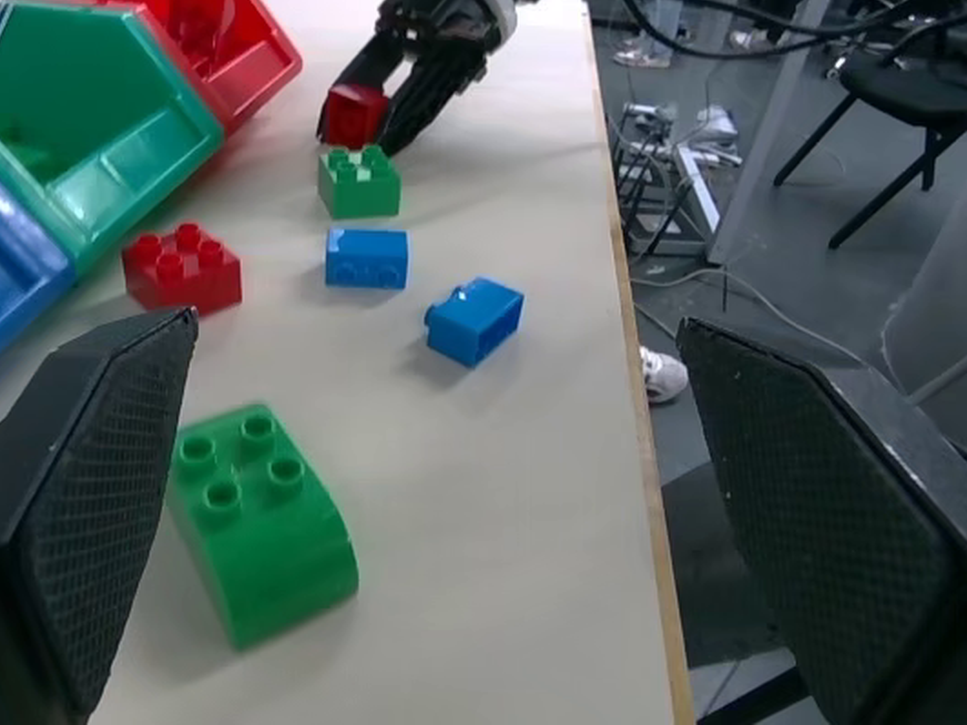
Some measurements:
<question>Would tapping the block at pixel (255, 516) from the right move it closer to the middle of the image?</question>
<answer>No.</answer>
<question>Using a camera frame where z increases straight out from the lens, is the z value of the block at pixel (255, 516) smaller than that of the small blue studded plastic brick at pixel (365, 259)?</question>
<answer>Yes.</answer>
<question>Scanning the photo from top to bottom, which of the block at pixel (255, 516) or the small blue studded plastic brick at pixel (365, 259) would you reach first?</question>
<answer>The small blue studded plastic brick.</answer>
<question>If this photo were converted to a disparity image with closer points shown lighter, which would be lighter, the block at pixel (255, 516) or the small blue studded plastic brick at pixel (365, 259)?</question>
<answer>The block.</answer>
